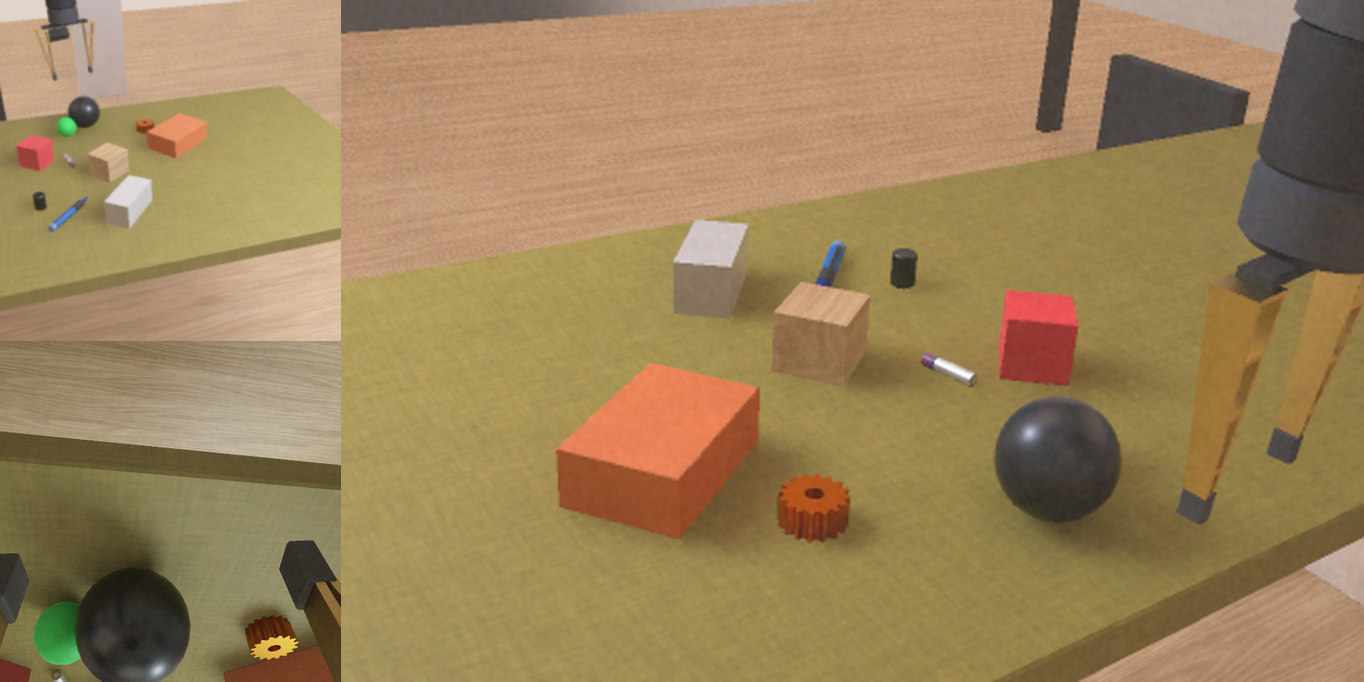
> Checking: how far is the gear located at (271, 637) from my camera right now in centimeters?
27.4 centimetres.
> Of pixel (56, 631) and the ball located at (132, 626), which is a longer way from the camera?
Pixel (56, 631).
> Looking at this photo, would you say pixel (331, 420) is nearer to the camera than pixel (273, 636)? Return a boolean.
False
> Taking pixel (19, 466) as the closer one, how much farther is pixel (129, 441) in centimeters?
85.6 centimetres.
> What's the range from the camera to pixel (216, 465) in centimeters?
19.7 centimetres.
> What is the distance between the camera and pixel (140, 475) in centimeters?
18.2 centimetres.
